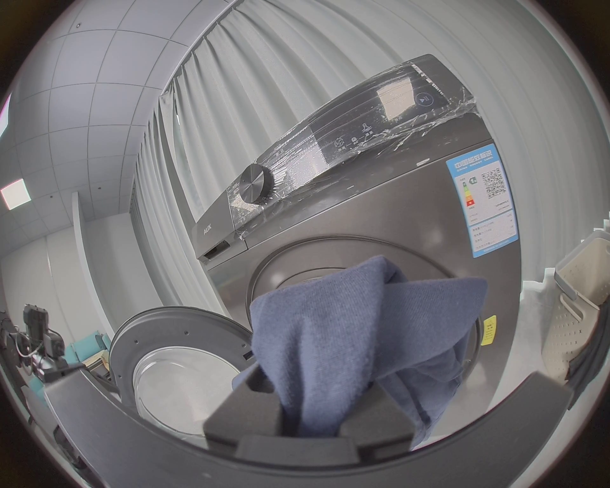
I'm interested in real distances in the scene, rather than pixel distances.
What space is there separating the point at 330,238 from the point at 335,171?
84 millimetres

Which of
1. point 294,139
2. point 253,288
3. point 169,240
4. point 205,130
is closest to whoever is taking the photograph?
point 294,139

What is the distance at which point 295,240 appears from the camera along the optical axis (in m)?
0.23

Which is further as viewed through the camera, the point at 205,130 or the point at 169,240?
the point at 169,240

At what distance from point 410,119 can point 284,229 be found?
8.06 inches

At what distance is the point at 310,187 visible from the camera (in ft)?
0.64

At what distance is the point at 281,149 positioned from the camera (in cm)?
20.7

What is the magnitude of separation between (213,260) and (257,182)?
0.797 ft

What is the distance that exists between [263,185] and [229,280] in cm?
24.5

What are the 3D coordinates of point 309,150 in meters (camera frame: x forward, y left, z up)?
(0.185, -0.005, 0.114)

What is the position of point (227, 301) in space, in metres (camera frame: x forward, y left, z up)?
(0.393, 0.203, -0.152)

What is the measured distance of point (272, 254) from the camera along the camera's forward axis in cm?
26.6

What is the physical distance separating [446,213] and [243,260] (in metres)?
0.32

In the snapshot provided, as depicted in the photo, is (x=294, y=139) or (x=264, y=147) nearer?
(x=294, y=139)

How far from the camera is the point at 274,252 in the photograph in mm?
262

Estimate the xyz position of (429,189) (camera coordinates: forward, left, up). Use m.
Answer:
(0.141, -0.128, 0.056)

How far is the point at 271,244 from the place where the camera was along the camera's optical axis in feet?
0.84

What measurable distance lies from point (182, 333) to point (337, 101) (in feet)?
1.57

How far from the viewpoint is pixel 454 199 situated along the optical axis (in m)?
0.13

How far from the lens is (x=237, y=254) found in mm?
303

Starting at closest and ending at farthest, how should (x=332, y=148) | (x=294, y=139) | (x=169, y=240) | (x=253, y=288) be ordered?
(x=332, y=148) < (x=294, y=139) < (x=253, y=288) < (x=169, y=240)

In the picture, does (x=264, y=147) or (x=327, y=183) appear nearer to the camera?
(x=327, y=183)

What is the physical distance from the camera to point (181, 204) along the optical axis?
1.26m
